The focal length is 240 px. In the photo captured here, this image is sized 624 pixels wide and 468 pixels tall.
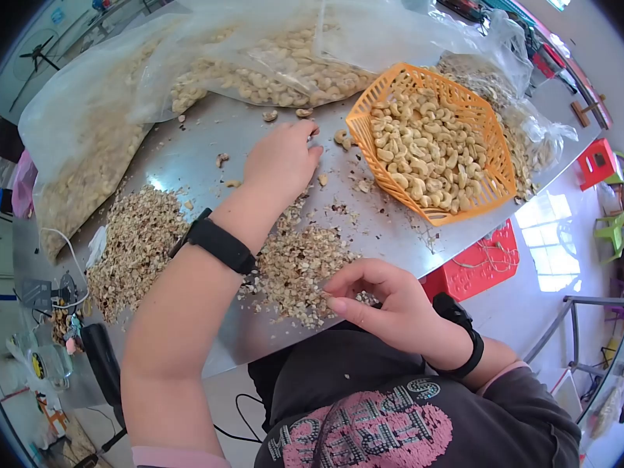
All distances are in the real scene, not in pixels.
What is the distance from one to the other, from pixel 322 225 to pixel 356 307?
5.19 inches

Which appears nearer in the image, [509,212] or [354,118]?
[354,118]

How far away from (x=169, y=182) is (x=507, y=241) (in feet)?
2.546

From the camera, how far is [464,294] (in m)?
0.496

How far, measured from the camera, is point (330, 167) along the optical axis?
0.311 meters

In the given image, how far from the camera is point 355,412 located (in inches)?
7.46

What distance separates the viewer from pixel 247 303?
286mm

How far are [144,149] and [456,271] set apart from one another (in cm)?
69.5

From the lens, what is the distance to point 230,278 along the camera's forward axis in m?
0.194

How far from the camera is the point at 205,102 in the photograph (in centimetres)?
34.1

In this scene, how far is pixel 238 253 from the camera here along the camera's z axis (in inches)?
7.46

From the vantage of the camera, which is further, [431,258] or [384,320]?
[431,258]

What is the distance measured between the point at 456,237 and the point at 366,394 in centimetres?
23.6

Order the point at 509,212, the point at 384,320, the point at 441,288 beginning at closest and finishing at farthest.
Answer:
the point at 384,320, the point at 509,212, the point at 441,288

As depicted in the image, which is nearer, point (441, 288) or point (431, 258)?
point (431, 258)

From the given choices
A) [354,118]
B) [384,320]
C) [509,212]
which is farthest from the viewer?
[509,212]

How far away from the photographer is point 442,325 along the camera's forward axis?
7.44 inches

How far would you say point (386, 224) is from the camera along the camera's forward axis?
298 millimetres

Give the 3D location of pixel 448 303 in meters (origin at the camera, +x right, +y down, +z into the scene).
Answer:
(0.166, 0.083, 0.251)

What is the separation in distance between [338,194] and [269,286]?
0.475 feet

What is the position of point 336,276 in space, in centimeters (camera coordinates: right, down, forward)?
(2.1, 3.6, 20.2)

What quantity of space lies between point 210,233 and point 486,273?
0.612m

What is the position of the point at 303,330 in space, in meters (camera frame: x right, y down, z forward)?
(-0.010, 0.119, 0.279)
